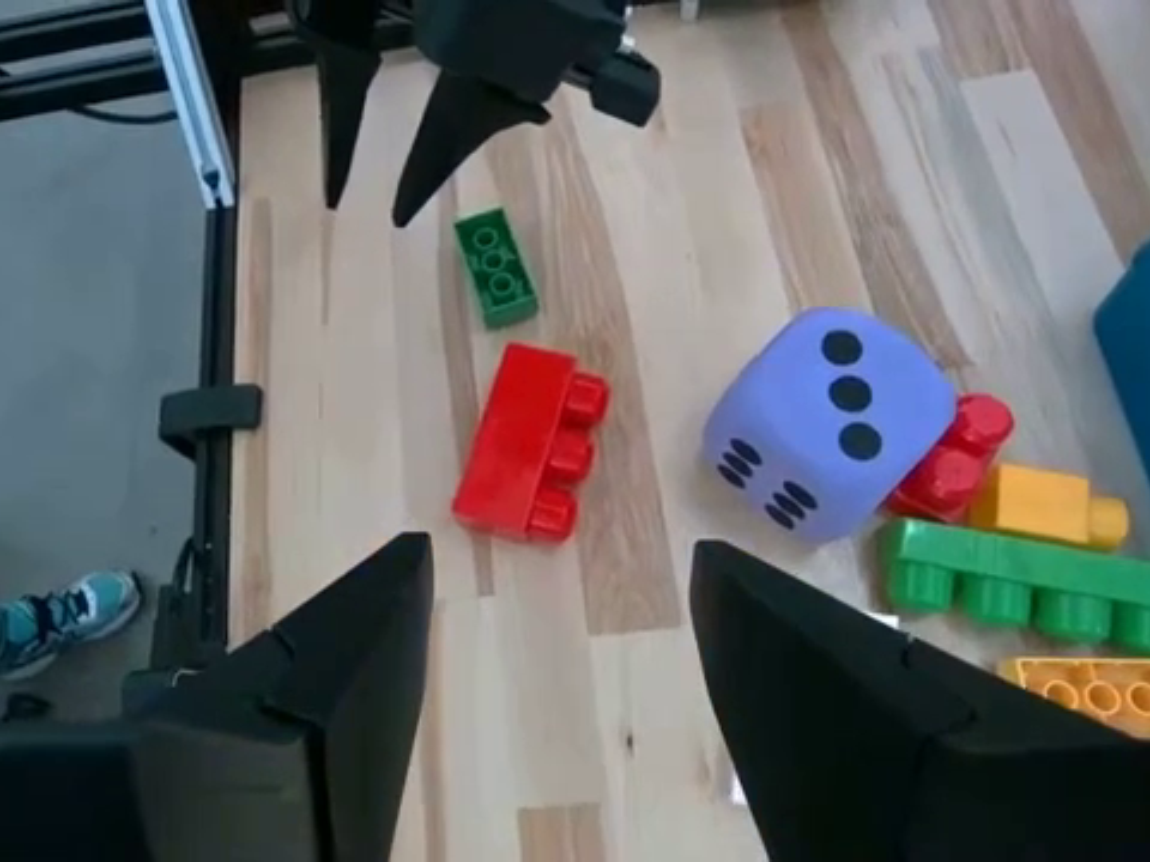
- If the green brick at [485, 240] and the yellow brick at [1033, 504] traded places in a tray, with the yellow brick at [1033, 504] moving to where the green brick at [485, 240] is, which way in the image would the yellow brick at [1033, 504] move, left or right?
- Left.
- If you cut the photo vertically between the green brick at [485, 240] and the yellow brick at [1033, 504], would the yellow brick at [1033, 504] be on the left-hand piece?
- No.
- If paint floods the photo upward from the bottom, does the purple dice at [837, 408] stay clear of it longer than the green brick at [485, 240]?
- No.
